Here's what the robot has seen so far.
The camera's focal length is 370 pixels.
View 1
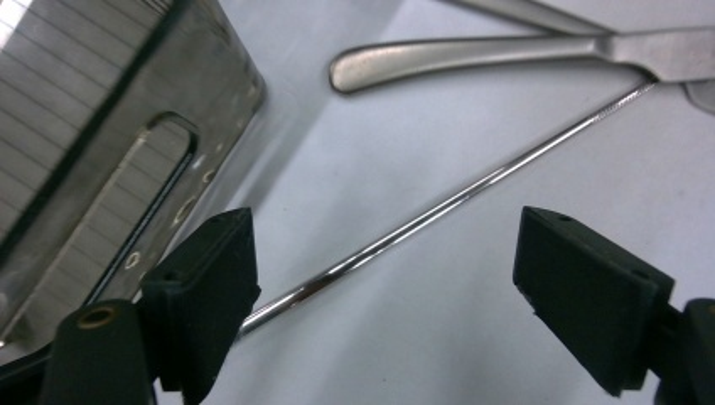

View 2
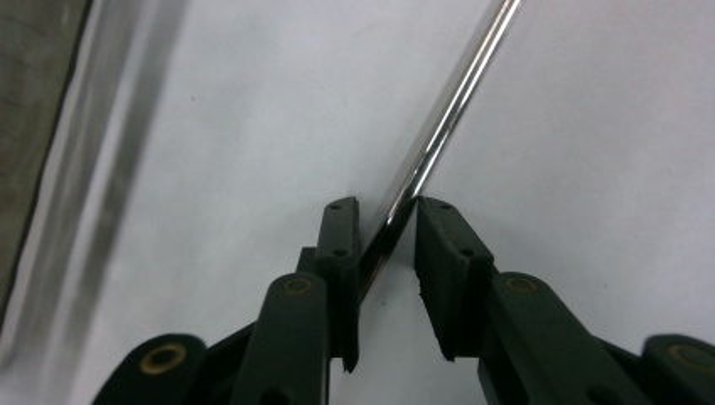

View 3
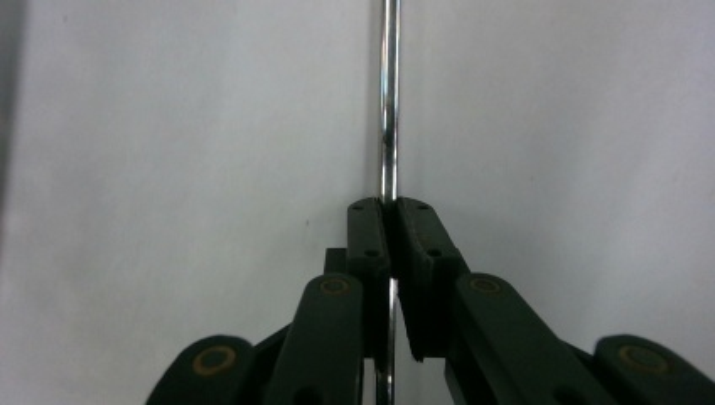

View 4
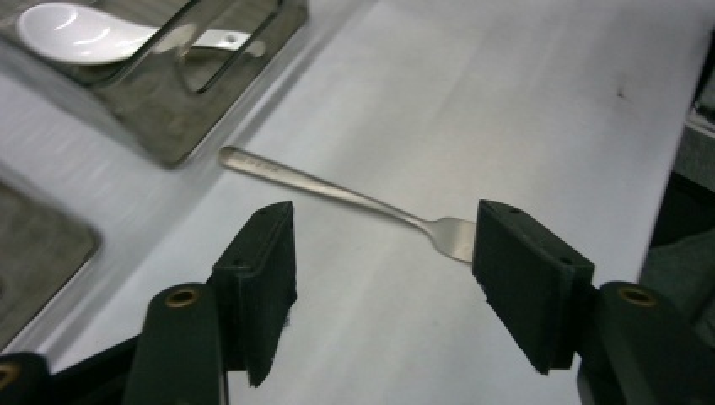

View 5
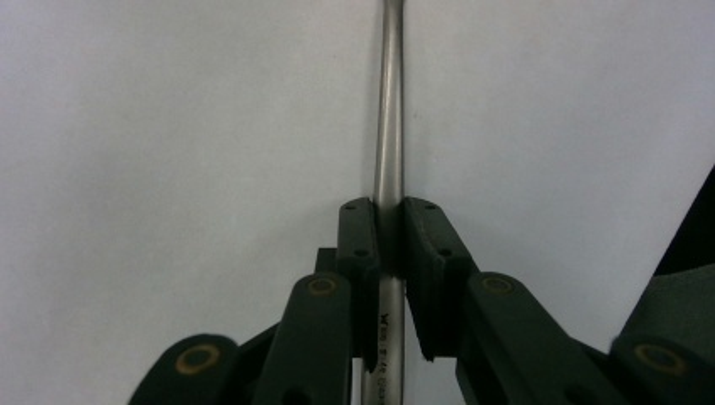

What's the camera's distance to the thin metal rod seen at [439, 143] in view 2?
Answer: 10.7 cm
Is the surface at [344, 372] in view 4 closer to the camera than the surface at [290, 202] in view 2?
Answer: No
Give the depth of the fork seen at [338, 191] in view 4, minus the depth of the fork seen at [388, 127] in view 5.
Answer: 10.5 cm
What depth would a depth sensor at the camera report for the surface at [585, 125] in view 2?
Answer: 10.6 cm
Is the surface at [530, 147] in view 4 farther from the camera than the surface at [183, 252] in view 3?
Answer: Yes
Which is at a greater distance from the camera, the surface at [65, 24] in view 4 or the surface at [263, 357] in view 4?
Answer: The surface at [65, 24] in view 4
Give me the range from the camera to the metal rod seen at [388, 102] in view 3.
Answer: 10.3 cm
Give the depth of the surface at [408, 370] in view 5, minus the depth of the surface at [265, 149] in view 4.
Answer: -11.2 cm
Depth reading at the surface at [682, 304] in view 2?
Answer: 11.3 cm
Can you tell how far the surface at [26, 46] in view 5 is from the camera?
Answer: 10.3 cm
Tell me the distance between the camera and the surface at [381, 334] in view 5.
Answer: 9.5 cm
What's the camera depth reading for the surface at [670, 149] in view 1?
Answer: 15.7 cm
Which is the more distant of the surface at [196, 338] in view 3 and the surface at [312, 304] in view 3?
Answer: The surface at [196, 338] in view 3
